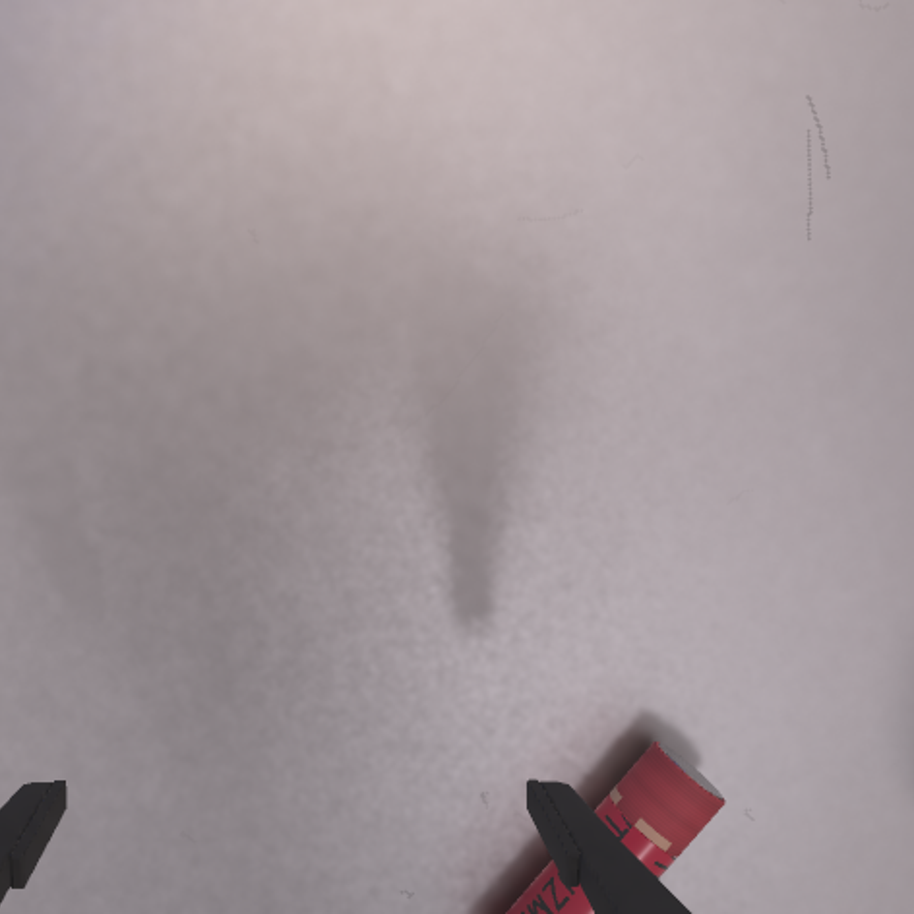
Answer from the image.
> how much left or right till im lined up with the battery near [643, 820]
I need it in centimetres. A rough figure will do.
Right by 6cm
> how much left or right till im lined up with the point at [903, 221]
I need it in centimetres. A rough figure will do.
Right by 10cm
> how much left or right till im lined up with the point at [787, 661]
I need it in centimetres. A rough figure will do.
Right by 9cm
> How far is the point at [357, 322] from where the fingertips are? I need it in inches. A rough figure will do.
3in
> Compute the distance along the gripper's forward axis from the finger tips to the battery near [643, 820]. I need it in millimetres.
22mm
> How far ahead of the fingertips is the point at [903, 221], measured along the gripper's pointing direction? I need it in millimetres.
30mm
